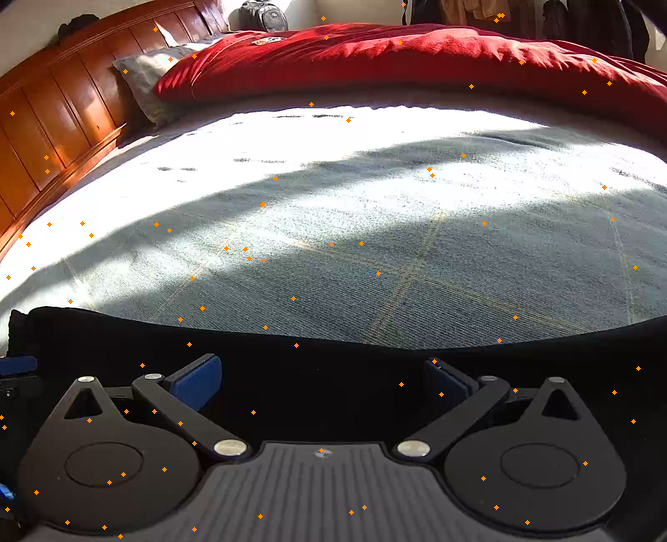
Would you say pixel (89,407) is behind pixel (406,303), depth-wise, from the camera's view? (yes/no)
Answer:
No
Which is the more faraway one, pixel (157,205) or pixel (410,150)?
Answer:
Pixel (157,205)
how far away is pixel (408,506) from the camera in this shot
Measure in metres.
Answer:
Around 0.041 metres
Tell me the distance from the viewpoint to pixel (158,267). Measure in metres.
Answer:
Around 0.271 metres
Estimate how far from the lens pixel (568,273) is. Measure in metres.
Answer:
Around 0.164 metres
